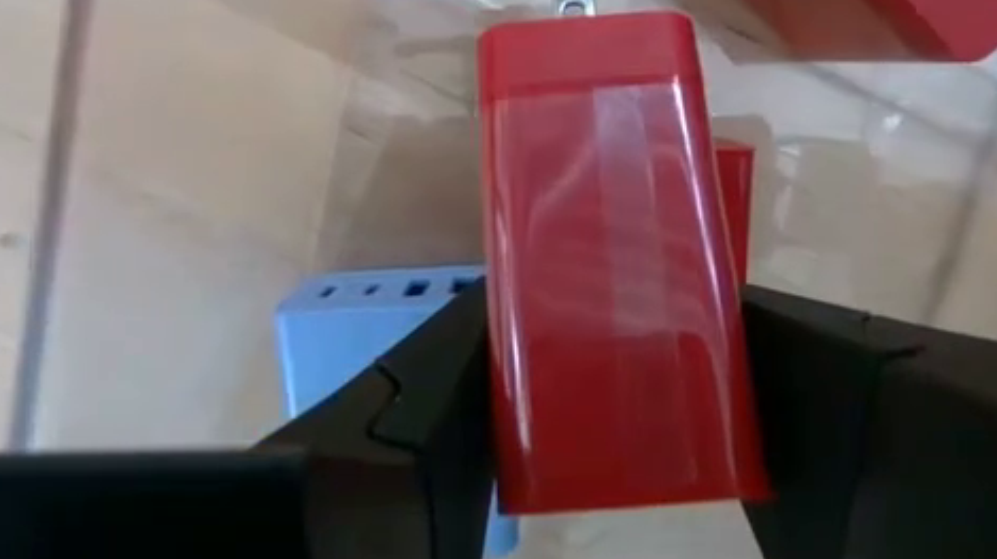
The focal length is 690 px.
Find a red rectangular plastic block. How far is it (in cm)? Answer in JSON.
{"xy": [619, 366], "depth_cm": 7.8}
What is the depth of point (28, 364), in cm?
16.7
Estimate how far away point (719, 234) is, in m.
0.08
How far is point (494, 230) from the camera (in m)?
0.08
